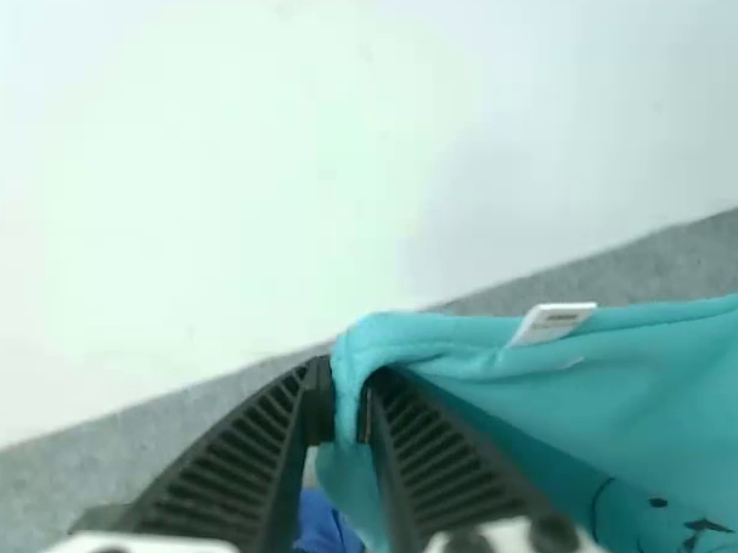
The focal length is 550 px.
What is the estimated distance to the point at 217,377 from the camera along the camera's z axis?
563 mm

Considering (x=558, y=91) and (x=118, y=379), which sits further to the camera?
(x=118, y=379)

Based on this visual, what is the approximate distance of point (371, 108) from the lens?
0.433 meters

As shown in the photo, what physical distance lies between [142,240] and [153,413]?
186mm

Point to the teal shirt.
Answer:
[618, 400]

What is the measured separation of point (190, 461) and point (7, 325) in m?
0.496

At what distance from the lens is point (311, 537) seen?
39.5 cm

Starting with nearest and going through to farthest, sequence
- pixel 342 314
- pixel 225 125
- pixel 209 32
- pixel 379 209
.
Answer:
1. pixel 209 32
2. pixel 225 125
3. pixel 379 209
4. pixel 342 314

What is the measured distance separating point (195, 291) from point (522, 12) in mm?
360

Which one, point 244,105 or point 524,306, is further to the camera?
point 524,306

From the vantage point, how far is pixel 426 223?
0.506 meters

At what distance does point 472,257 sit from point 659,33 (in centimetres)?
24.0

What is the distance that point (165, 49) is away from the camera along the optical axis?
0.381 m

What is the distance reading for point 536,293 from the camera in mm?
534

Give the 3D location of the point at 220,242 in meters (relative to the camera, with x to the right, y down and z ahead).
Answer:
(-0.130, -0.030, 0.481)

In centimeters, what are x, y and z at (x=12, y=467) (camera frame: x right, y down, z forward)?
(-34.8, 18.7, 53.9)

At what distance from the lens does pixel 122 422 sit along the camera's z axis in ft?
1.802

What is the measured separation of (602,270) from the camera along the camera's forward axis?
0.534 m
